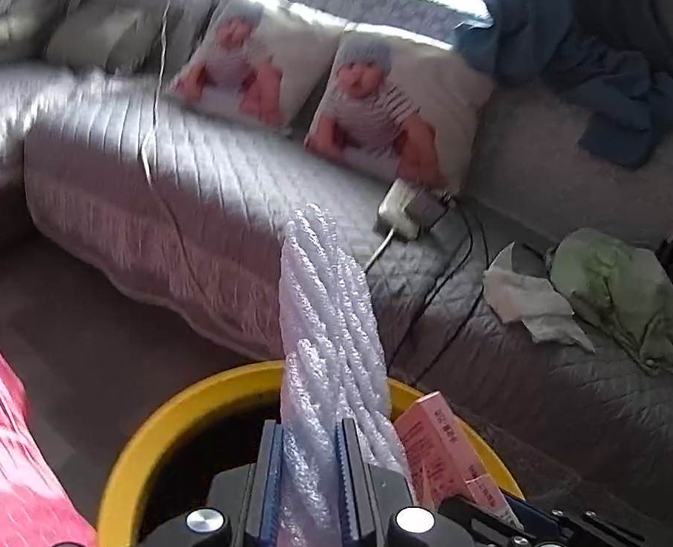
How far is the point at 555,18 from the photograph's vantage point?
2.926 ft

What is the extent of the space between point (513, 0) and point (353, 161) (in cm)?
57.6

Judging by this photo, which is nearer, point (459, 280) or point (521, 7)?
point (459, 280)

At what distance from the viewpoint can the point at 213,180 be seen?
0.75 metres

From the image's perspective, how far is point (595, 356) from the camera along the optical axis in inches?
24.75

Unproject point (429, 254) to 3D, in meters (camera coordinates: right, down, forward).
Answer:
(0.152, -0.033, 0.736)

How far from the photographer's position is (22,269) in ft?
3.36

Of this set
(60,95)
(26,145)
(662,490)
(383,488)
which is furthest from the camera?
(60,95)

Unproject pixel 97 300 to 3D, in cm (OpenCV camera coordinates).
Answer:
(-59.1, 5.8, 101.6)

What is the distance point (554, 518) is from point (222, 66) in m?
1.17

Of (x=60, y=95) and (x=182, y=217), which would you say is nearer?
(x=182, y=217)

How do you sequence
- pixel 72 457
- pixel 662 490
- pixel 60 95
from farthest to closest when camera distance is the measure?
pixel 60 95, pixel 72 457, pixel 662 490

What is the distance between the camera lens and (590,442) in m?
0.58

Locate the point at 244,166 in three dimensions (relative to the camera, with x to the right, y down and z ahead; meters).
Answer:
(-0.171, -0.205, 0.836)

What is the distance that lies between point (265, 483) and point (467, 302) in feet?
2.01

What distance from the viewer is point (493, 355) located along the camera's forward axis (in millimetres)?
613

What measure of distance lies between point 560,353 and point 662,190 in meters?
0.65

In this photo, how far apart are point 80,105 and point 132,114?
16.1 centimetres

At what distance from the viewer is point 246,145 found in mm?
945

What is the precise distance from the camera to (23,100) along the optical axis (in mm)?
940

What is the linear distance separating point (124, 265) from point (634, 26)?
142.8 cm

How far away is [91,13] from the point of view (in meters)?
1.31

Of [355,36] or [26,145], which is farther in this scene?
[355,36]
